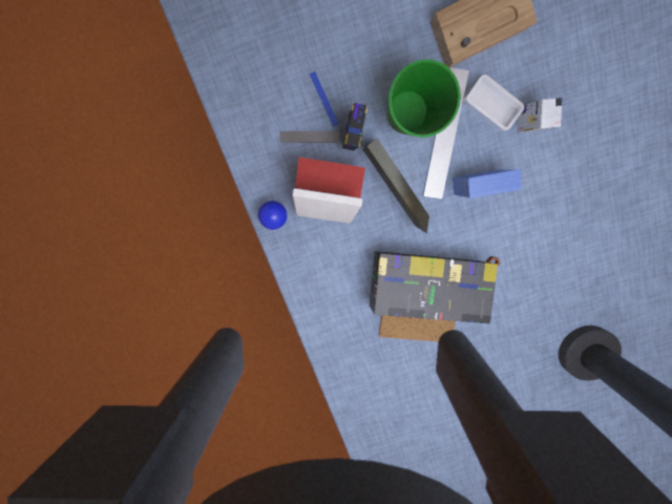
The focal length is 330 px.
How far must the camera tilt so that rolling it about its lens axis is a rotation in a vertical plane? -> 76°
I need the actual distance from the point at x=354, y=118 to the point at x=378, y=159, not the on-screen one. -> 60 millimetres
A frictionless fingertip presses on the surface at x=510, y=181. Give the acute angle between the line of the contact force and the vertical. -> 0°
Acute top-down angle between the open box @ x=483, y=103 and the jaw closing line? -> 33°
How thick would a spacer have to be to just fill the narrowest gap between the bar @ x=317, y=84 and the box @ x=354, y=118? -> 11 millimetres
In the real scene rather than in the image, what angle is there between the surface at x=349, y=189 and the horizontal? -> 0°
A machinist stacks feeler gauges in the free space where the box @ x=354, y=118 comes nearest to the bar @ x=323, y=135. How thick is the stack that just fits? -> 5 millimetres
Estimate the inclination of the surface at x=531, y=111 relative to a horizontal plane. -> 90°
